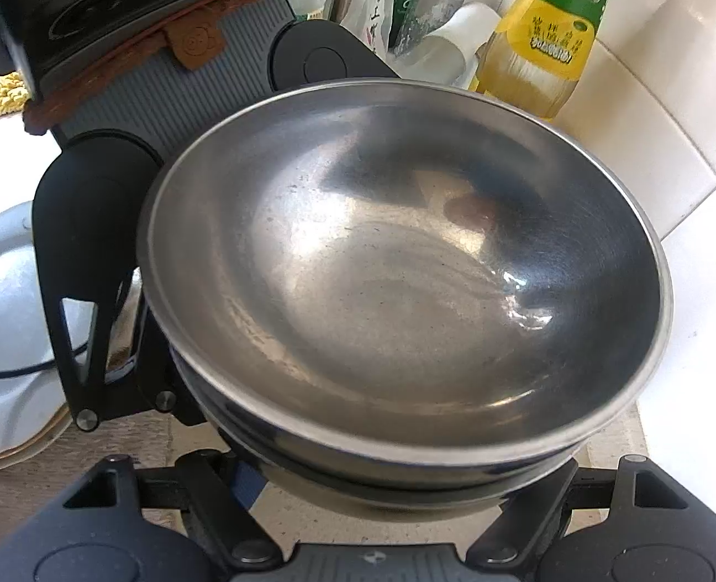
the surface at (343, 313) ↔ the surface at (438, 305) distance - 1.1 inches
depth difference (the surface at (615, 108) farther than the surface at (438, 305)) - 6.9 inches
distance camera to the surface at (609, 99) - 11.8 inches
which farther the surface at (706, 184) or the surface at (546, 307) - the surface at (706, 184)
